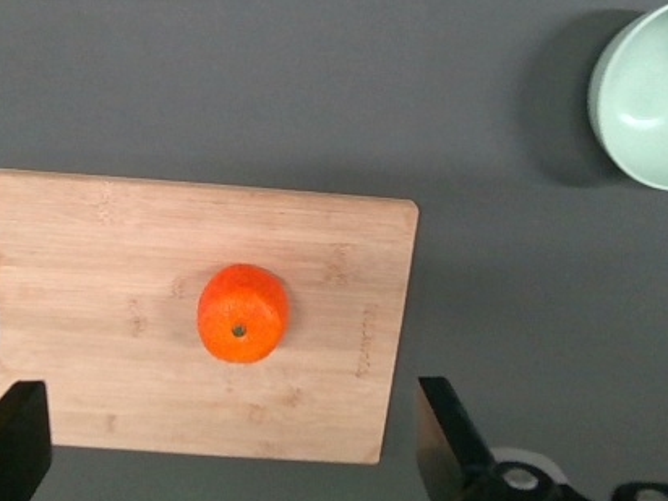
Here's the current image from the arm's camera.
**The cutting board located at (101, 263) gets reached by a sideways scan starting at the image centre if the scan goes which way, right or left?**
left

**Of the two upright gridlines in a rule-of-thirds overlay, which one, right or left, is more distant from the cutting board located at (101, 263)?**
right

